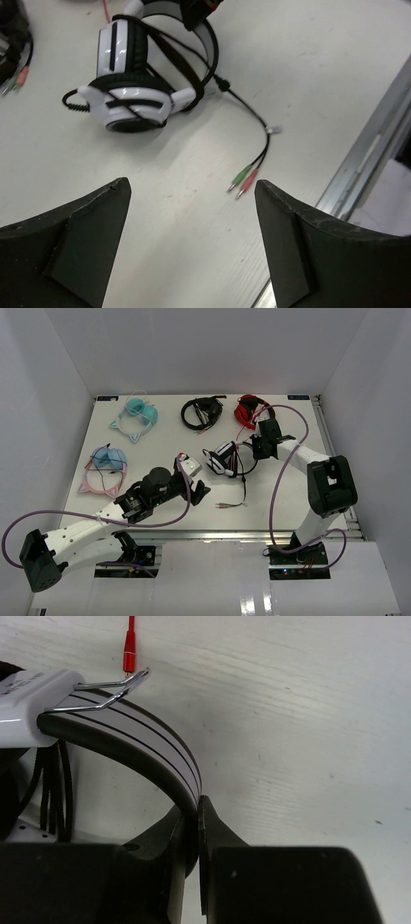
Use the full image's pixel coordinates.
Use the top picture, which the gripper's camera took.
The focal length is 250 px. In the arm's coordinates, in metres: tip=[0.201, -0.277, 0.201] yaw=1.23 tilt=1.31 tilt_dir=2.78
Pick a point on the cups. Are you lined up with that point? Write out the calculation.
Cups: at (131, 83)
Spot straight below the gripper: (188, 229)
Error right in the image: about -0.068 m
Error up in the image: about 0.143 m
Image right, in the arm's axes = (cos(yaw), sin(yaw)) = (cos(1.23), sin(1.23)) = (0.334, 0.942)
Image up, in the arm's axes = (-sin(yaw), cos(yaw)) = (-0.942, 0.334)
Move = error right * image right + error up * image up = -0.068 * (0.334, 0.942) + 0.143 * (-0.942, 0.334) = (-0.157, -0.016) m
Goal = tip + move = (0.201, -0.277) + (-0.157, -0.016) = (0.044, -0.293) m
Length of the move = sqrt((-0.157)^2 + (-0.016)^2) = 0.158 m
Lined up (within 0.02 m)? 0.158 >= 0.02, so no
